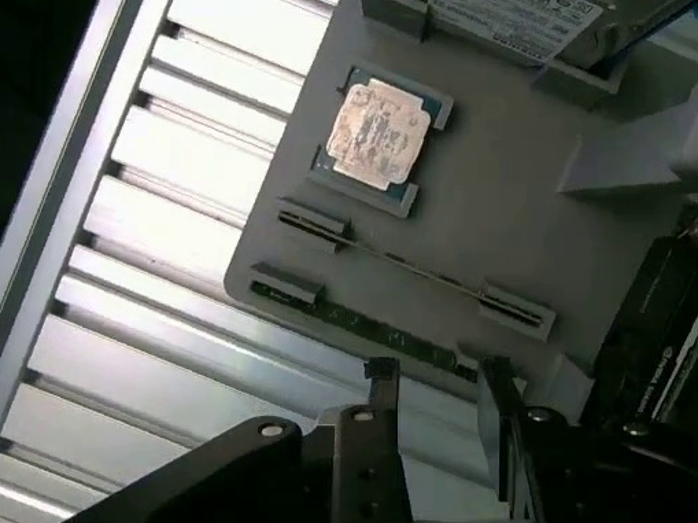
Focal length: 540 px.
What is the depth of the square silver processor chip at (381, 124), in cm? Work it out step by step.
Real span ~ 4.9 cm
Endpoints: (359, 180), (396, 88)
Span in pixels = sqrt((396 - 359)**2 + (180 - 88)**2) = 99 px
Distance from the camera = focal length * real span / span in pixels = 540 * 4.9 / 99 = 26.7 cm
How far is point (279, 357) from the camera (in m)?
0.288
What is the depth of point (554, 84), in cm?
26.3
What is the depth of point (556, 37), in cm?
22.2
